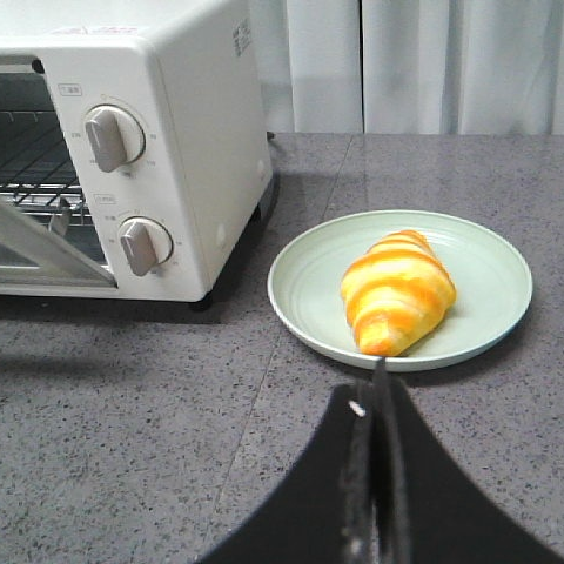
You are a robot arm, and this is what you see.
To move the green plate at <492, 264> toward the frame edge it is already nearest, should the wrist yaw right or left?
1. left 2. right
1.
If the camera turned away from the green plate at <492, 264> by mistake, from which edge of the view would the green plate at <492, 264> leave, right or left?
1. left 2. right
2.
